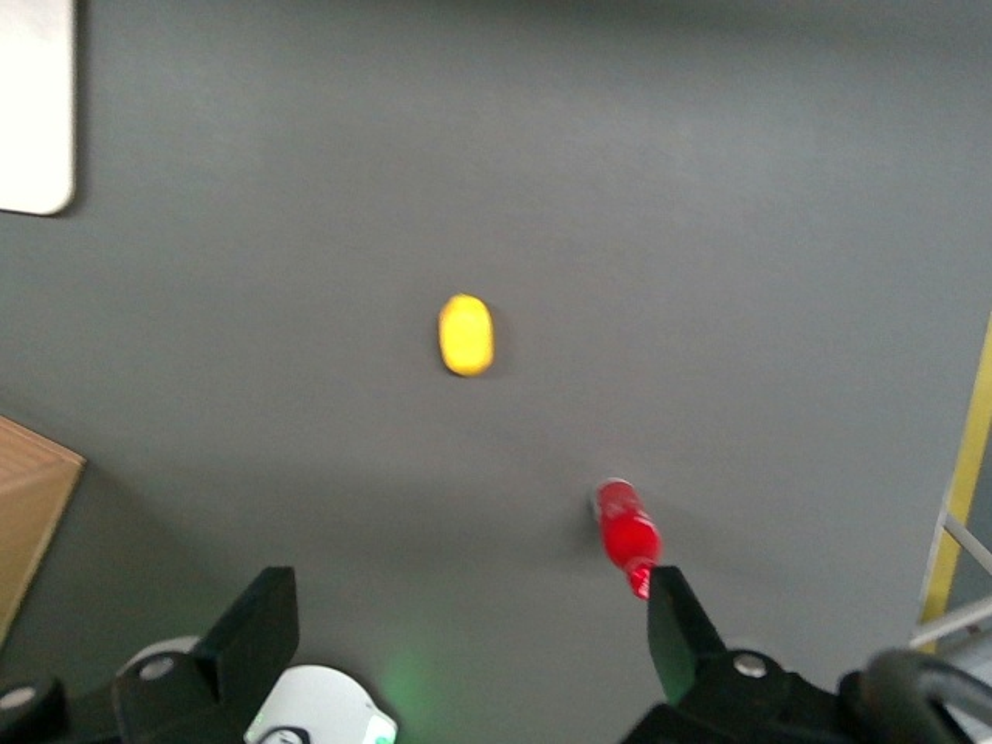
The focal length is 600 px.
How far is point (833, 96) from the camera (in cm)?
59.0
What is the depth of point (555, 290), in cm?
62.4
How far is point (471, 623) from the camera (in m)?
0.68
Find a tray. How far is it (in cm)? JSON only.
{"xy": [36, 106], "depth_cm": 60.4}
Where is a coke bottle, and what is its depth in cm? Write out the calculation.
Location: (625, 535)
Opposite edges: (606, 551), (654, 524)
Apparent size = √((654 − 606)² + (551 − 524)²) = 55 px
Actual size ≈ 5.0 cm
Depth = focal length × actual size ÷ apparent size = 600 × 5.0 ÷ 55 = 54.5 cm
